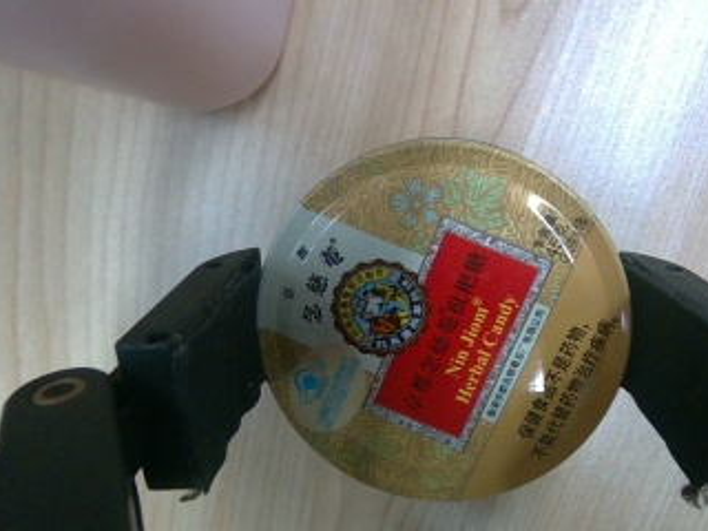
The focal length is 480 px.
Pick the nearer of point (483, 452) and point (700, 233). -> Point (483, 452)
What depth does the camera see the candy tin near (443, 341) at? Give it in cm. No need to be exact. Don't use digits. -> Eight centimetres
In terms of distance to the camera, which is greater: point (352, 246) or point (636, 125)? -> Point (636, 125)
Could you figure out which of point (277, 490) and point (441, 240) is farther away? -> Point (277, 490)
Does the gap between the lens and point (164, 454) exceed 10 centimetres? Yes or no? -> No
I'm wondering how far the candy tin near (443, 341) is from point (441, 240). Give it in cm. No need to be exact. Don't use digits. -> Two centimetres
I'm wondering how far point (700, 233) is from point (352, 246). Give it in cm. No need to be exact. Don't use digits. -> Nine centimetres
